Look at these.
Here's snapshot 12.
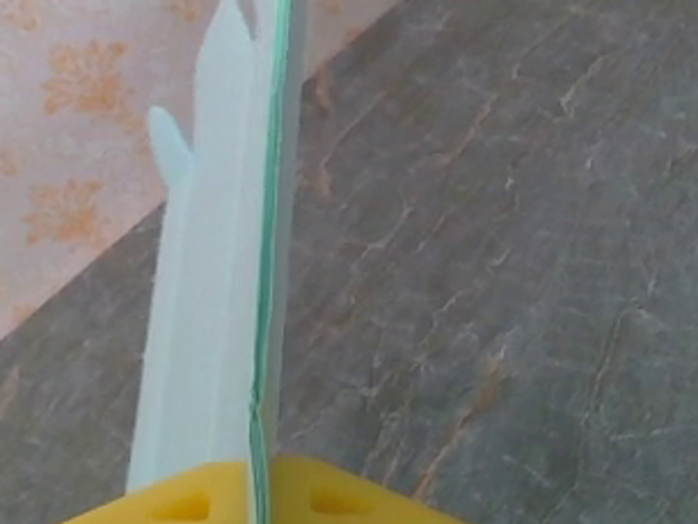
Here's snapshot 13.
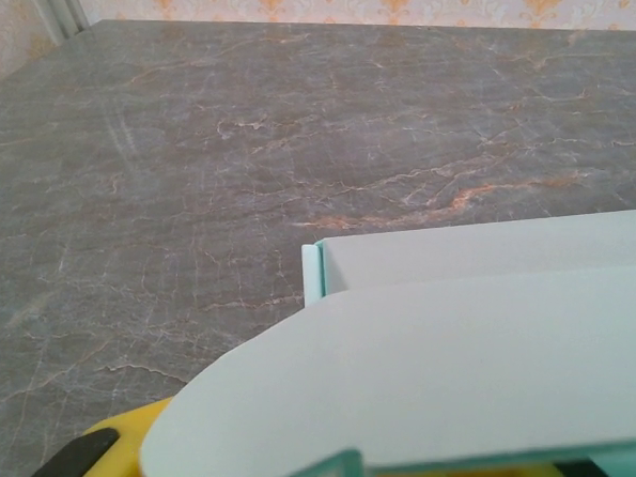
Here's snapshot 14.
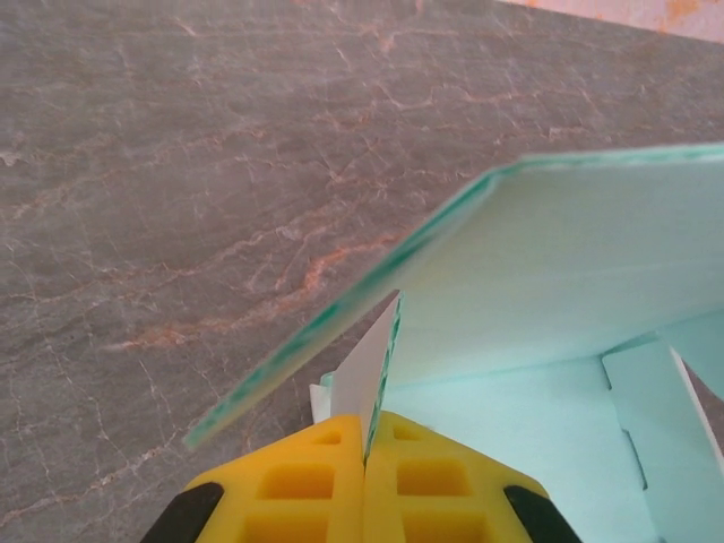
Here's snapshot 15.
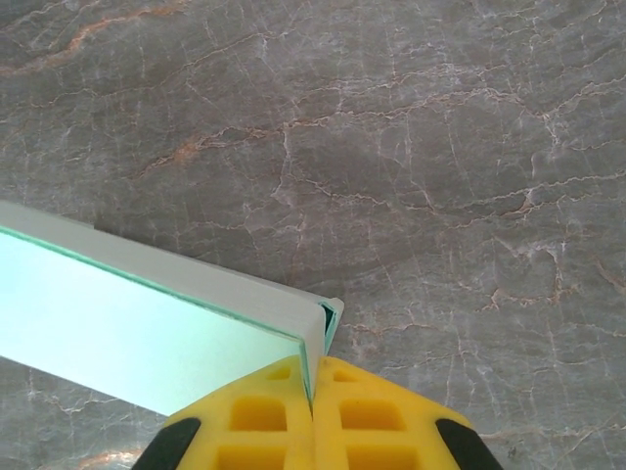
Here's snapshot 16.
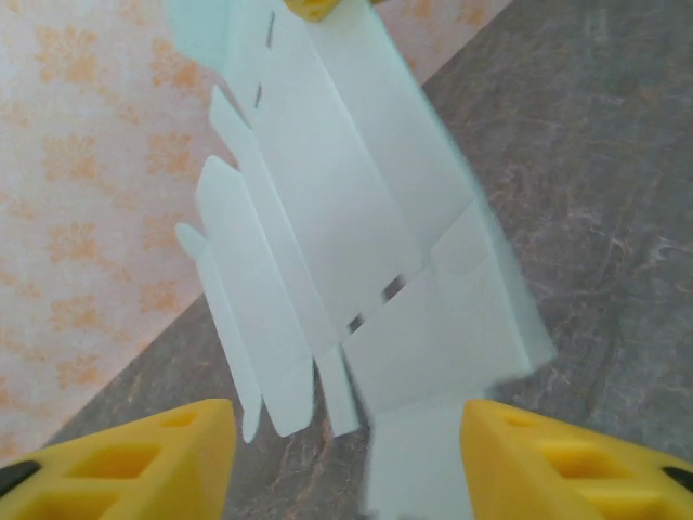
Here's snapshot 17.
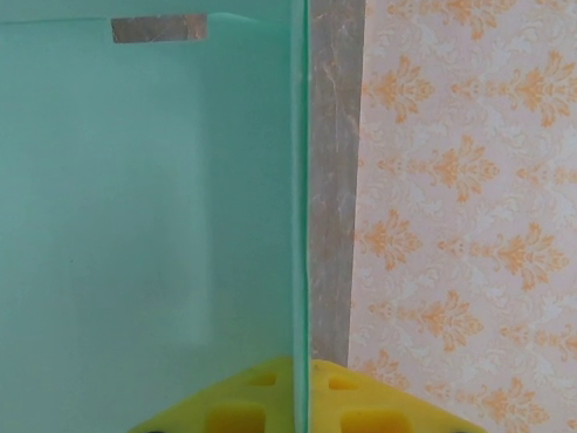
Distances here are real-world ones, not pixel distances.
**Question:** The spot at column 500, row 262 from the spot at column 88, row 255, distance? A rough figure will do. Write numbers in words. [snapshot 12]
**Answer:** Two hundred eighty-four millimetres

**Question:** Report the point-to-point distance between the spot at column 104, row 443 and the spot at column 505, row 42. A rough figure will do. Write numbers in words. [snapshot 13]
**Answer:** Four hundred fifty millimetres

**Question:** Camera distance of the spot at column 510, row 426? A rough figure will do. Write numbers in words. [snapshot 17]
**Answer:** Four hundred fifteen millimetres

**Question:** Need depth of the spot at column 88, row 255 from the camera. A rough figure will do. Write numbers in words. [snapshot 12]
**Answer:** Five hundred eighty-two millimetres

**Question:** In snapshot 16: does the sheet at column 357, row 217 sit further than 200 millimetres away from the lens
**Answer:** Nope

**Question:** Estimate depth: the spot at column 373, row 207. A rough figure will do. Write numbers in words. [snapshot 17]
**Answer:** Four hundred forty-four millimetres

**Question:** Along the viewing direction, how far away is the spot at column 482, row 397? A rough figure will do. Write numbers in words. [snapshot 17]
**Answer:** Four hundred twenty-three millimetres

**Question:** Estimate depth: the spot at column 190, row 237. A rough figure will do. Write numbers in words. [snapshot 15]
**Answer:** Two hundred twenty-two millimetres

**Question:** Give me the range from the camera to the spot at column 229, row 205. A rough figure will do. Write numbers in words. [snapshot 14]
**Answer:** Two hundred thirty-eight millimetres

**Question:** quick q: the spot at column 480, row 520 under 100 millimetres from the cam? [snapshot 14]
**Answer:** Yep

